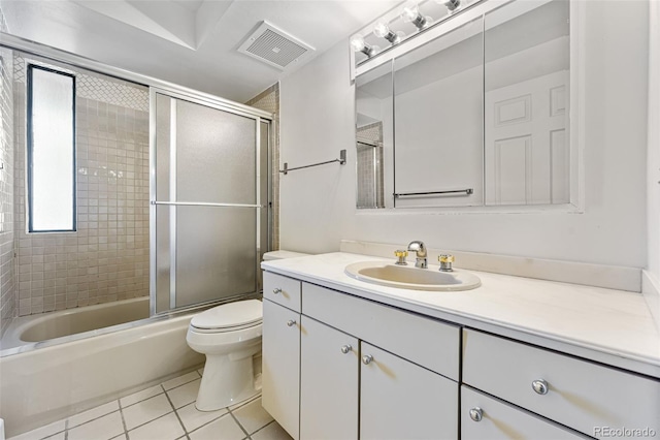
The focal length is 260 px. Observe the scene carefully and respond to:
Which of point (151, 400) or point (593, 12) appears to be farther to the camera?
point (151, 400)

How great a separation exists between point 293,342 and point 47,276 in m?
2.18

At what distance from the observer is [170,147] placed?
5.95 feet

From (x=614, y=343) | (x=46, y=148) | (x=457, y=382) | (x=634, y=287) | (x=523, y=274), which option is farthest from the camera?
(x=46, y=148)

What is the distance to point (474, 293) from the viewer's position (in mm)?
815

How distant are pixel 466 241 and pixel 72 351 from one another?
6.97 ft

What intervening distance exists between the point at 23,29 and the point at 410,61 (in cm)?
235

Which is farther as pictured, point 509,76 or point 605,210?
point 509,76

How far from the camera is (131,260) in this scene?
96.6 inches

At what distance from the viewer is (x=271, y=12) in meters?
1.53

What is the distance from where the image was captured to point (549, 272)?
97 centimetres

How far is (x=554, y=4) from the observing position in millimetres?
1026

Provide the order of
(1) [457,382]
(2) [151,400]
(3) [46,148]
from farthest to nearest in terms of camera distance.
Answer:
1. (3) [46,148]
2. (2) [151,400]
3. (1) [457,382]

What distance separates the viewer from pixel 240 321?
1521 mm

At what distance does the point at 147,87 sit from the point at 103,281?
5.53 feet

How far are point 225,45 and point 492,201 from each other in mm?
1944

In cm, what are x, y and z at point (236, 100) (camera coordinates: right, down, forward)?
(-95, -121, 268)

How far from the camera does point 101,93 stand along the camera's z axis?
2.28 m

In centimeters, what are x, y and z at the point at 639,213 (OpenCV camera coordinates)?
(98, -2, 84)

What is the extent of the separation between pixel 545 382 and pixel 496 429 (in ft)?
0.55

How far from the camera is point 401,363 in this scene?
30.9 inches

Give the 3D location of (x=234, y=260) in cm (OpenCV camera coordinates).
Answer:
(-78, 33, 217)

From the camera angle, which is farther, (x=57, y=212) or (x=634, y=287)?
(x=57, y=212)
